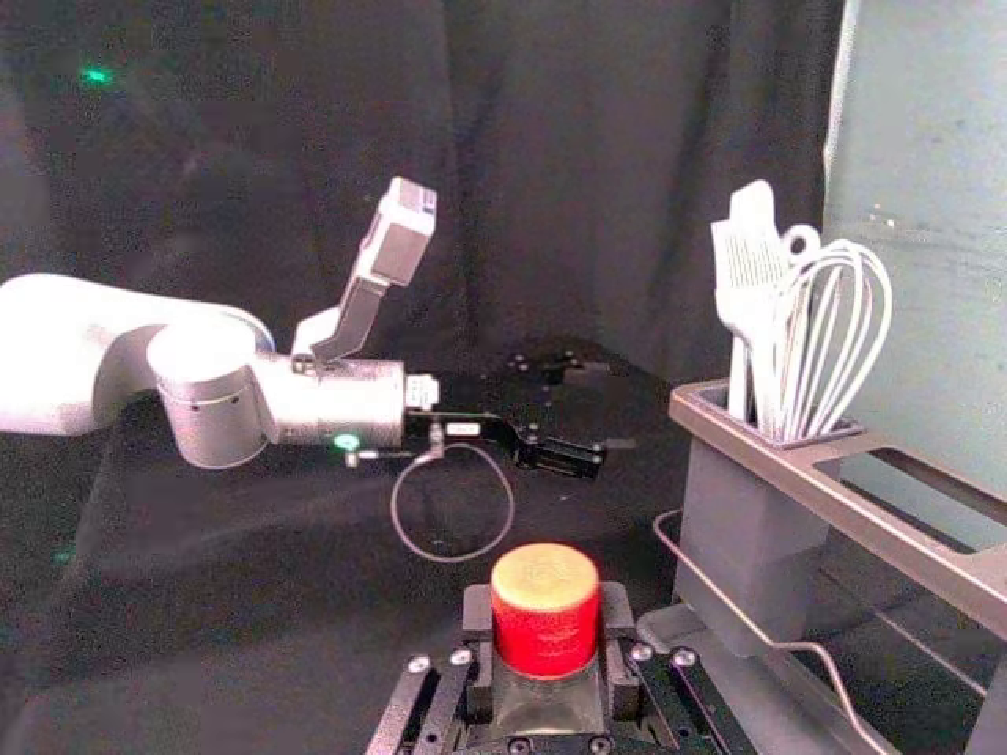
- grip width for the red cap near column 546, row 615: 0.9 in
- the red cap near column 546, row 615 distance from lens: 5.0 in
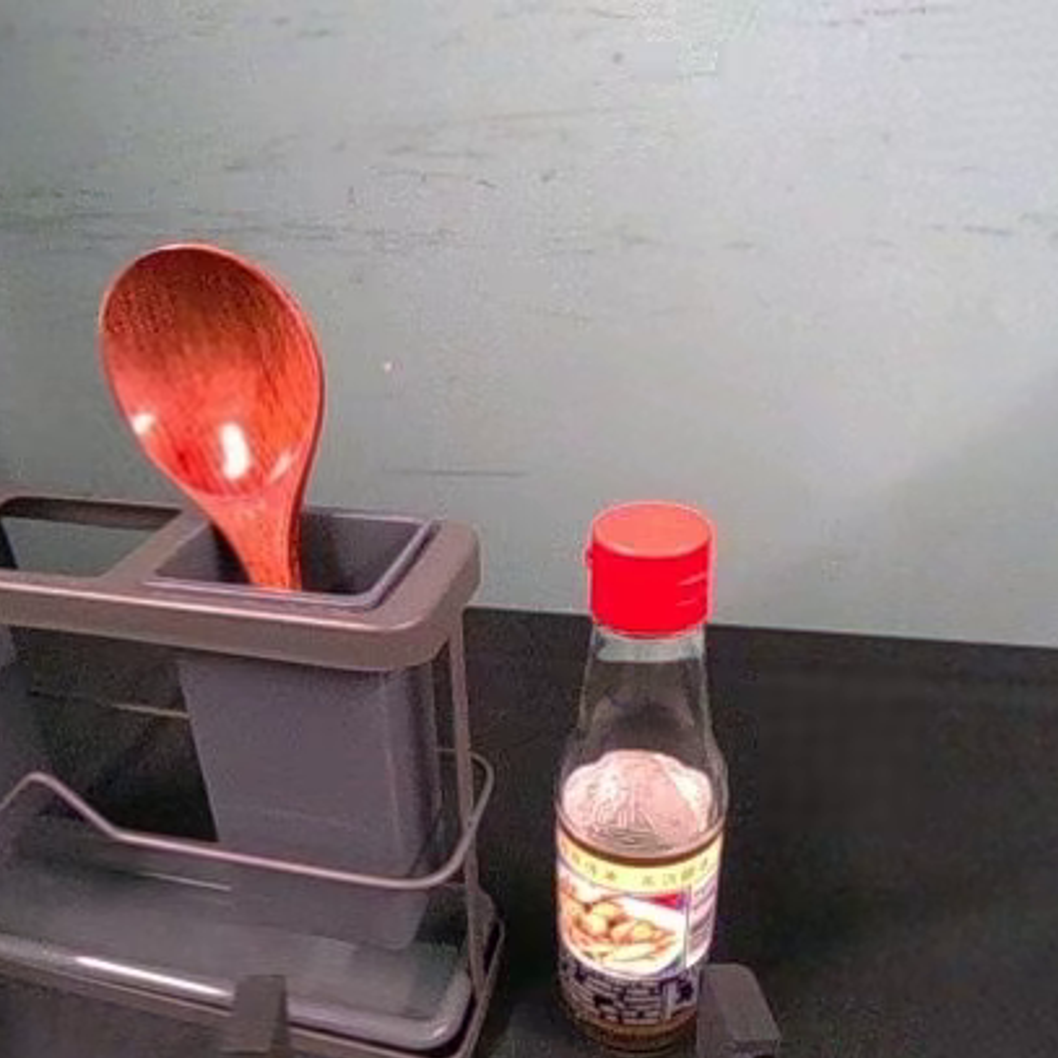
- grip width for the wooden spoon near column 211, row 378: 2.9 in
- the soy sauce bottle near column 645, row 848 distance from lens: 10.8 in
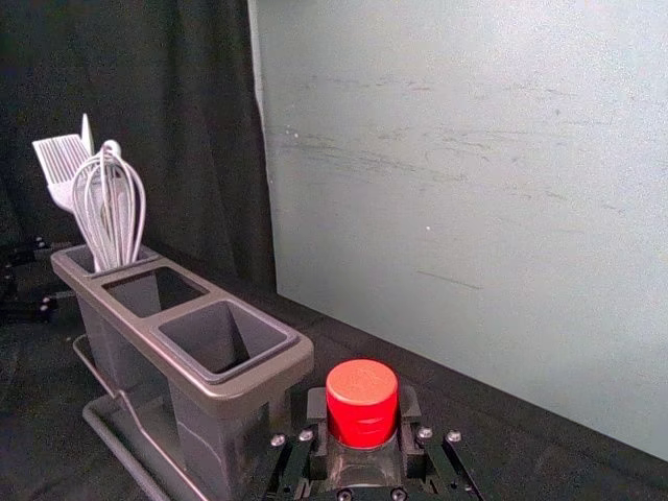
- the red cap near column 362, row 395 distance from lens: 5.2 in
